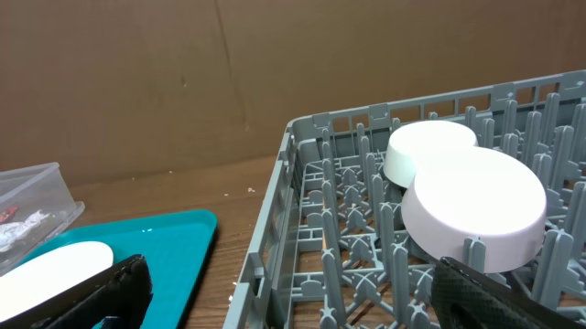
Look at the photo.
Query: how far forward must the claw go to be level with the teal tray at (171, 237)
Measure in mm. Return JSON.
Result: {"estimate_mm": 286}
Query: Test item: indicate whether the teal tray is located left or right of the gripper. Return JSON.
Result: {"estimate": "left"}
